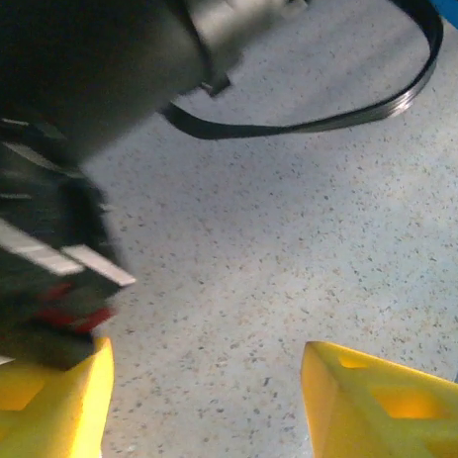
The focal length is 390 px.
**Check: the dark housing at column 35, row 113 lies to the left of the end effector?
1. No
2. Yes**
2

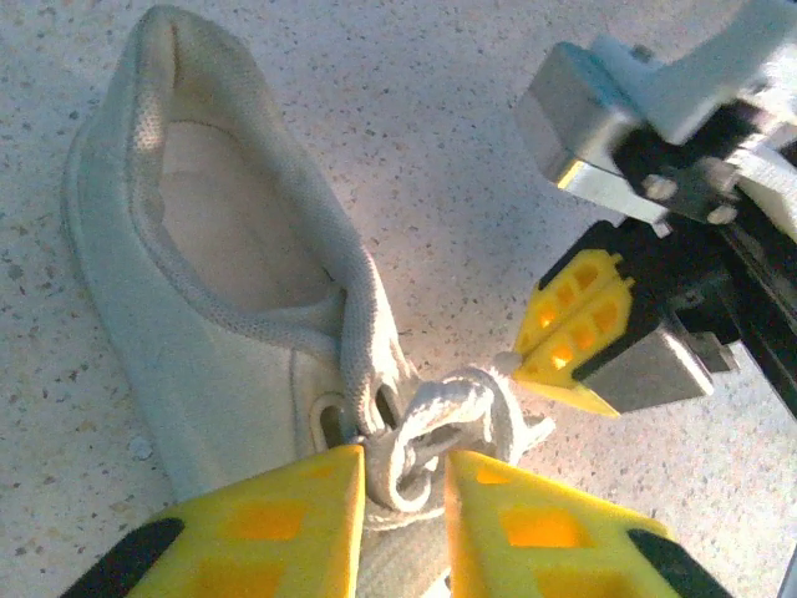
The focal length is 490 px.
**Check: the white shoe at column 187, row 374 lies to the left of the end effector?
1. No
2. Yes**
2

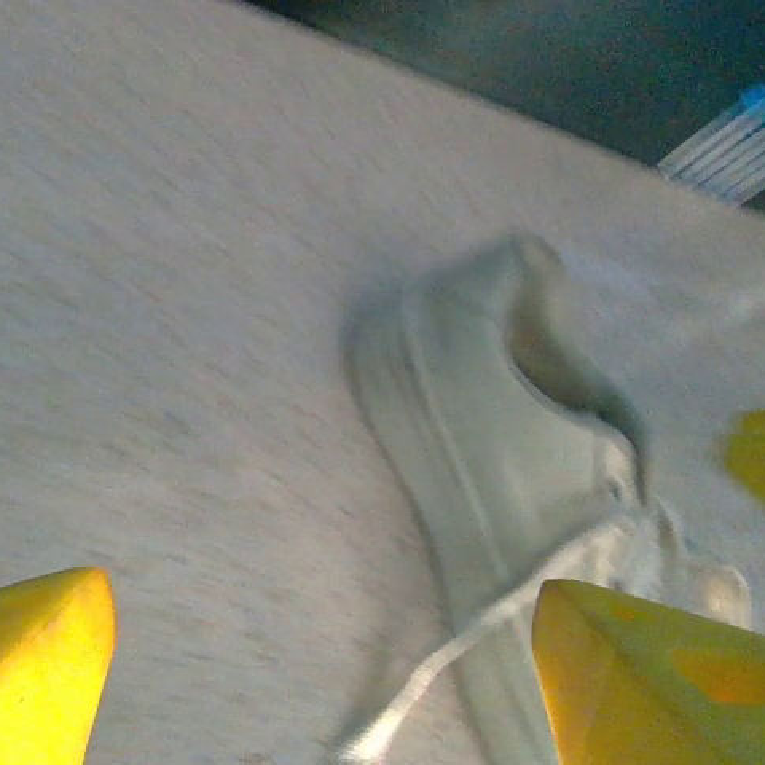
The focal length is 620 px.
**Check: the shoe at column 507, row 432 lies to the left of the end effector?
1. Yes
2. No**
2

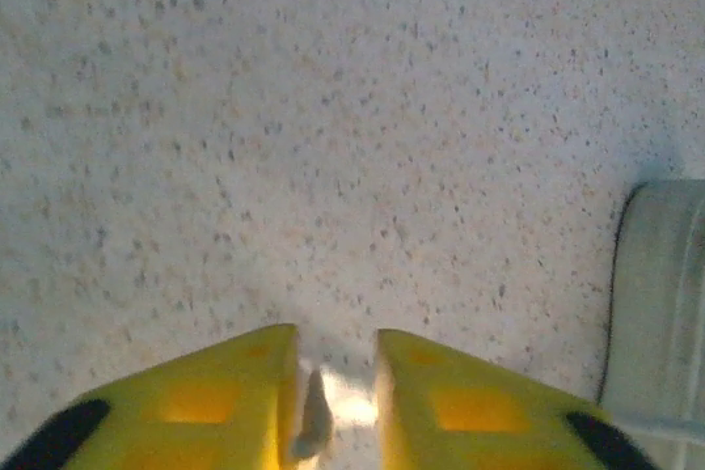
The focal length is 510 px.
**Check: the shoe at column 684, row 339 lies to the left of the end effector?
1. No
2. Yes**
1

